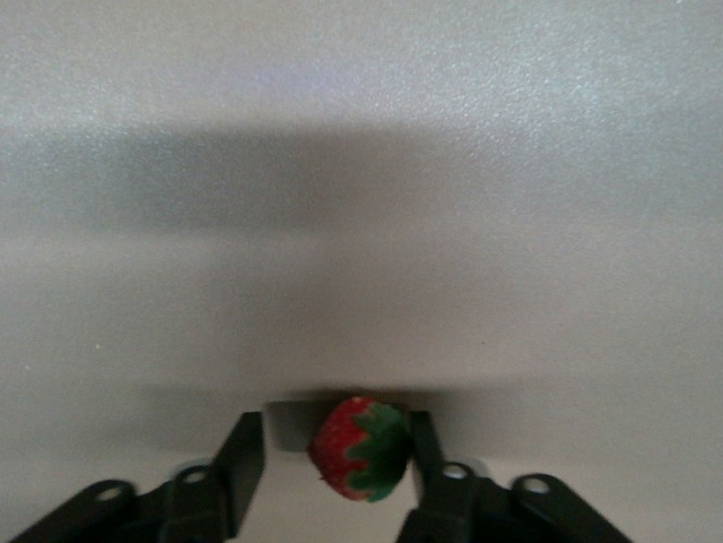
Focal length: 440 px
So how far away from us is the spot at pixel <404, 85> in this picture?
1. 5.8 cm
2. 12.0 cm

2.

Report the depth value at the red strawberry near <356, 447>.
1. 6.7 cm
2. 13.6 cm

2.

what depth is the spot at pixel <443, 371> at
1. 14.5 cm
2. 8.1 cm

1.

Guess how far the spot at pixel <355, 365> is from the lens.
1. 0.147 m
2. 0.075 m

1.

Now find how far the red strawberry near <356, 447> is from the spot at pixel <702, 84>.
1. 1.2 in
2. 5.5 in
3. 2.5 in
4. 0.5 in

2.

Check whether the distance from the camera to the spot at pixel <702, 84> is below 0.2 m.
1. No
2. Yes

2.

